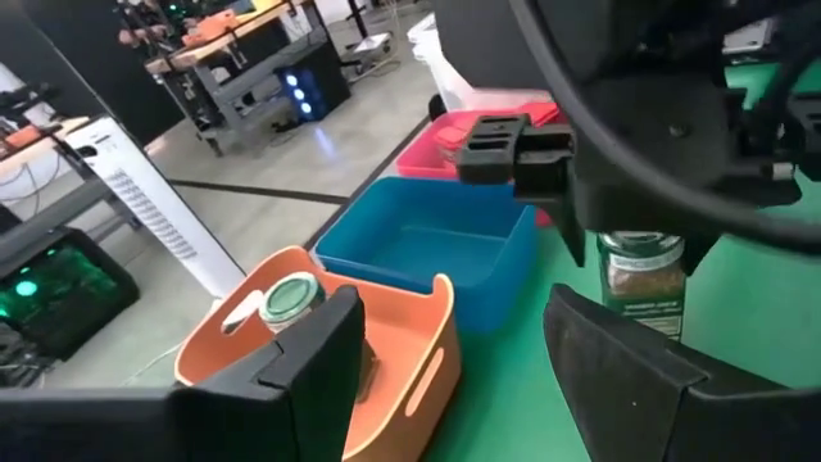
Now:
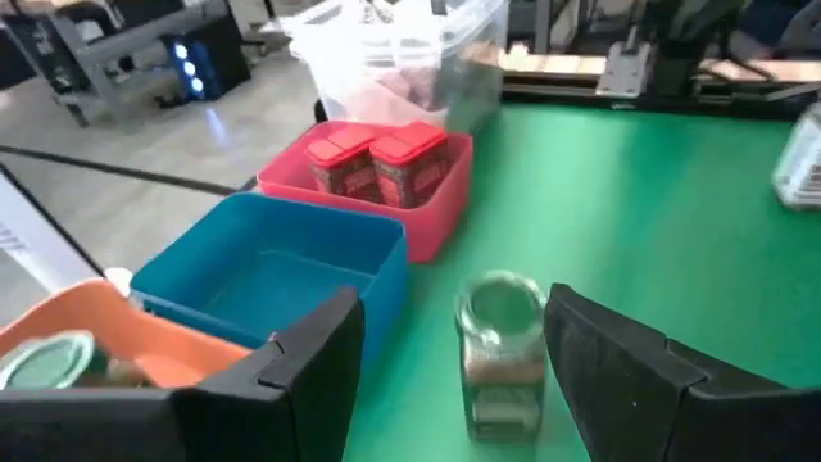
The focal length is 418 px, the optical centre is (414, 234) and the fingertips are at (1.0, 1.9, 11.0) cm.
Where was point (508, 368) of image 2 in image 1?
[650, 280]
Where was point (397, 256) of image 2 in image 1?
[525, 220]
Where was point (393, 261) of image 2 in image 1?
[522, 225]
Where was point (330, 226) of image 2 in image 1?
[463, 197]
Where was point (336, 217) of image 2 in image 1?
[469, 188]
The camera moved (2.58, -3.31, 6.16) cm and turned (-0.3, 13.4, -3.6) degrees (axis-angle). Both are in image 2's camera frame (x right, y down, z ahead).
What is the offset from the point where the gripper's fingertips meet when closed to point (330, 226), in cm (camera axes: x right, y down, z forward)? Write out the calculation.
Match in image 1: (463, 197)
Lens distortion: small
Without the rotation = (463, 197) rotated by (0.3, -13.4, 3.6) degrees = (367, 195)
Shift in x = 367 - 330 = 37 px
Pixels from centre = 367 - 414 = -47 px
Depth = (focal length * move right - pixels from centre * move ahead) / shift = (418 * 2.58 - (-47) * 6.16) / 37 = (1078.44 - (-289.52)) / 37 = 1367.96 / 37 = 37.0 cm
Right of the camera = (x - centre x) * depth / focal length = (330 - 414) * 37.0 / 418 = -7.4 cm
Down from the camera = (y - centre y) * depth / focal length = (226 - 234) * 37.0 / 418 = -0.7 cm
Offset = (right, down, depth) - fingertips = (-7.4, -0.7, 37.0) - (1.0, 1.9, 11.0) = (-8.4, -2.6, 26.0) cm
Is that point where the fingertips would close? no
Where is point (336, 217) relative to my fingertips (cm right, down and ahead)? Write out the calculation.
Match in image 1: (469, 188)
Lens distortion: small
Without the rotation = (469, 188) rotated by (0.3, -13.4, 3.6) degrees = (374, 186)
Shift in x = 374 - 336 = 38 px
Pixels from centre = 374 - 414 = -40 px
Depth = (focal length * move right - pixels from centre * move ahead) / shift = (418 * 2.58 - (-40) * 6.16) / 38 = (1078.44 - (-246.4)) / 38 = 1324.84 / 38 = 34.9 cm
Right of the camera = (x - centre x) * depth / focal length = (336 - 414) * 34.9 / 418 = -6.5 cm
Down from the camera = (y - centre y) * depth / focal length = (217 - 234) * 34.9 / 418 = -1.4 cm
Offset = (right, down, depth) - fingertips = (-6.5, -1.4, 34.9) - (1.0, 1.9, 11.0) = (-7.5, -3.3, 23.9) cm
Is that point where the fingertips would close? no
